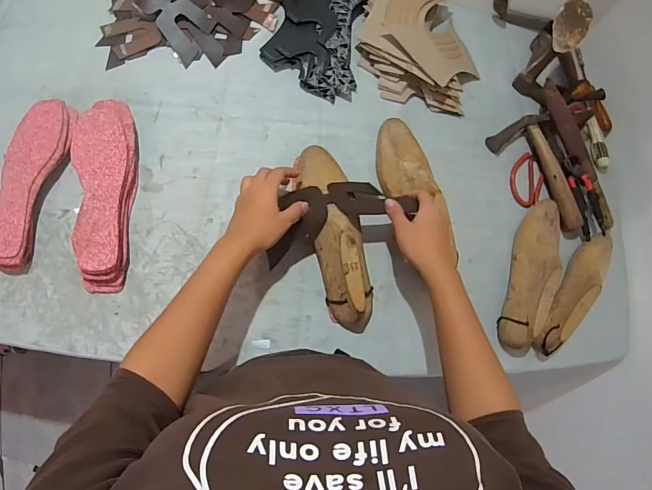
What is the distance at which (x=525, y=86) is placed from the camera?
717 millimetres

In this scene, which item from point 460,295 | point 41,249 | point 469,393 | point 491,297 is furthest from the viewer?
point 491,297

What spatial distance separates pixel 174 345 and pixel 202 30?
0.522m

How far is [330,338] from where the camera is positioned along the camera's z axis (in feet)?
1.876

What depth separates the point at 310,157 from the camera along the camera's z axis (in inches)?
23.67

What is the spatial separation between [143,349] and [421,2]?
0.688 m

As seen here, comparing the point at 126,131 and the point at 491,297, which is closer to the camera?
the point at 126,131

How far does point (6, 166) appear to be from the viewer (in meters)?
0.519

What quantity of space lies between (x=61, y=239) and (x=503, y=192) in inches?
26.60

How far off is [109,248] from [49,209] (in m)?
0.141

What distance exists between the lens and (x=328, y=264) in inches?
21.90

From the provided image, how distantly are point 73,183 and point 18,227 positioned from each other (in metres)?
0.106

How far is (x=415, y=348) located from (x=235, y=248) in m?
0.286

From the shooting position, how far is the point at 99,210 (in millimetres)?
525

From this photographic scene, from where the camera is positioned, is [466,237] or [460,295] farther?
[466,237]

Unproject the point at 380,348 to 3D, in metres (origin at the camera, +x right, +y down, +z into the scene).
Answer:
(0.074, 0.137, 0.576)

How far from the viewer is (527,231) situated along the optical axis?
643 mm

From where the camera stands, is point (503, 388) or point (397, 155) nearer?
point (503, 388)

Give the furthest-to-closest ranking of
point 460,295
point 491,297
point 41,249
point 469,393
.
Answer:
point 491,297, point 41,249, point 460,295, point 469,393

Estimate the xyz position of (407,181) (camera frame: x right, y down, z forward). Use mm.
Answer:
(113, -87, 602)

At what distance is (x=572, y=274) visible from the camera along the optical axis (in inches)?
24.59

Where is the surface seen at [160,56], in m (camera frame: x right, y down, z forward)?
(-0.264, -0.306, 0.633)

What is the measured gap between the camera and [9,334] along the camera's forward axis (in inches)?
19.58
